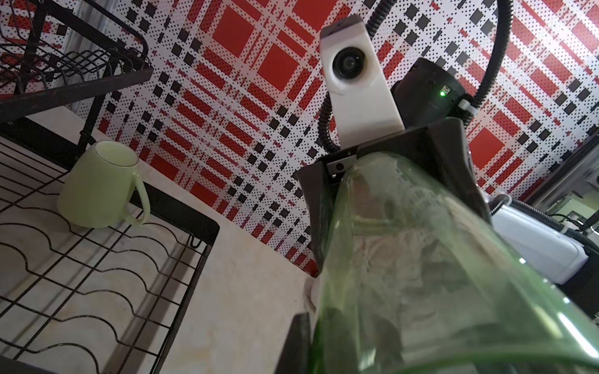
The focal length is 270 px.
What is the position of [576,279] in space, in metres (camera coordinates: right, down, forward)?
(0.330, 0.103, 0.309)

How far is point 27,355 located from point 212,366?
8.00 inches

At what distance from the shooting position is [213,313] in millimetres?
471

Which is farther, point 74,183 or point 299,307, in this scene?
point 299,307

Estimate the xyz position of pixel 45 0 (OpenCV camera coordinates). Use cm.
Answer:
(-33.4, -23.2, 36.9)

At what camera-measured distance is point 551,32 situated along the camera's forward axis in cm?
50.5

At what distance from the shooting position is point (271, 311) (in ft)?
1.792

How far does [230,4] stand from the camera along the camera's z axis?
562 mm

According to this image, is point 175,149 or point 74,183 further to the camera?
point 175,149

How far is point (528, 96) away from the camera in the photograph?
55.4 cm

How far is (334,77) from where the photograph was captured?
17.4cm

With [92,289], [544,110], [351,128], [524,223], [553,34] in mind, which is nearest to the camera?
[351,128]

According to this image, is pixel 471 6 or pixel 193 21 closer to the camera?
pixel 471 6

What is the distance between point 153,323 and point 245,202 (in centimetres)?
36.4

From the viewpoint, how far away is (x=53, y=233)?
1.338ft

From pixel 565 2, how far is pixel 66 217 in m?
0.935

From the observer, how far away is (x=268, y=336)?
0.501 m

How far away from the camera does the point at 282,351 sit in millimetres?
79

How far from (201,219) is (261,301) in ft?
0.617

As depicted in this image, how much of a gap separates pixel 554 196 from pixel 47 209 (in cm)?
97.7

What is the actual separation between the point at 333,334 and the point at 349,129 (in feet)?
0.476

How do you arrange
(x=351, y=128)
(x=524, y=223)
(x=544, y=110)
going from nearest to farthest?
(x=351, y=128), (x=524, y=223), (x=544, y=110)

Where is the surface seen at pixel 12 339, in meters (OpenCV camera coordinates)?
(-0.299, 0.148, 0.311)
